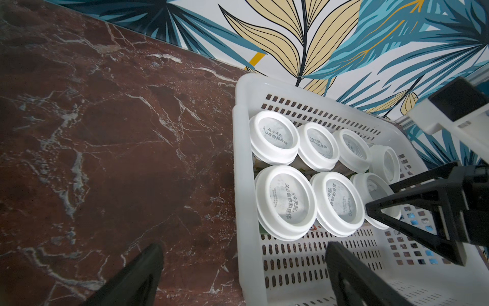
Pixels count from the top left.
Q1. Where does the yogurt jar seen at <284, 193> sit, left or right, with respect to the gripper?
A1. right

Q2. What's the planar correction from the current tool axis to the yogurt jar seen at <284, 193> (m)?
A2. 0.043 m right, 0.033 m down.

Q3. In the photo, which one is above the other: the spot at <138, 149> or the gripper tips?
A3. The spot at <138, 149>.

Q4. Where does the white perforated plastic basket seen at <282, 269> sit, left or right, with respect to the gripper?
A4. right

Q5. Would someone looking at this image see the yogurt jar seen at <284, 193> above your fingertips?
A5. Yes.

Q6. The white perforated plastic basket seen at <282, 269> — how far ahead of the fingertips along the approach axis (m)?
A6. 0.068 m forward.

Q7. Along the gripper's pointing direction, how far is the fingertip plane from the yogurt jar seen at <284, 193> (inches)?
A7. 3.3 in.

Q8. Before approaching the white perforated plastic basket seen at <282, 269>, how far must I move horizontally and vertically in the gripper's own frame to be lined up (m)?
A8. 0.049 m right, 0.133 m down.

